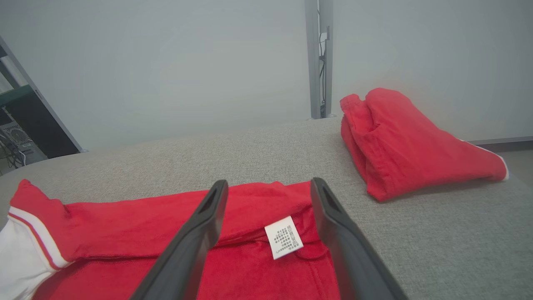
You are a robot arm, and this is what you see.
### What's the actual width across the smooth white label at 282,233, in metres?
Somewhere near 0.024 metres.

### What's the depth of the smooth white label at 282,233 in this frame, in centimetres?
It's 17.0 centimetres away.

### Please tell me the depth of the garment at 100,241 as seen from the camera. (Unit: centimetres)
Maybe 20.4 centimetres.

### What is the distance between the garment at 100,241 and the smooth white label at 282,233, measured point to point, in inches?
Straight line: 7.3 inches.

